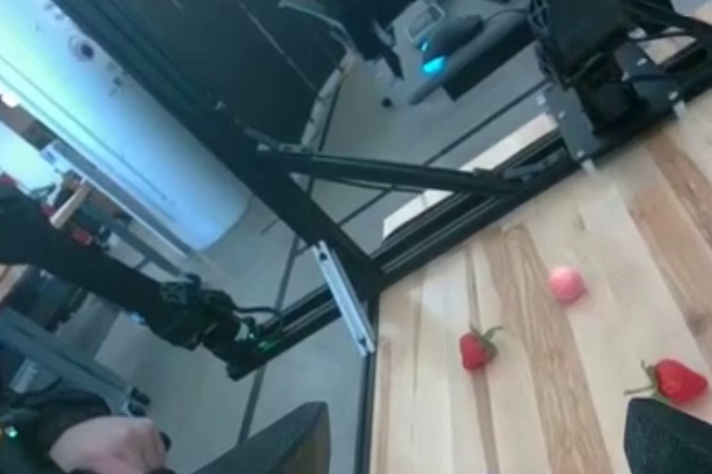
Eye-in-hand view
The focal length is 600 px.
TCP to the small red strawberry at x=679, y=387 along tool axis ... 26.4 centimetres
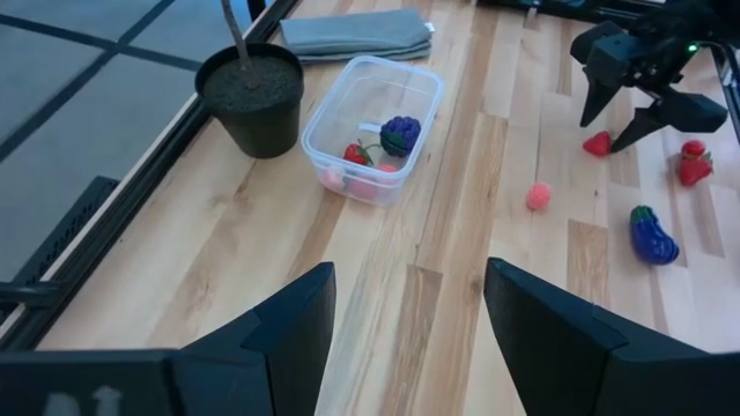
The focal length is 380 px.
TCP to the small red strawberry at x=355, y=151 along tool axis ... 35.0 centimetres
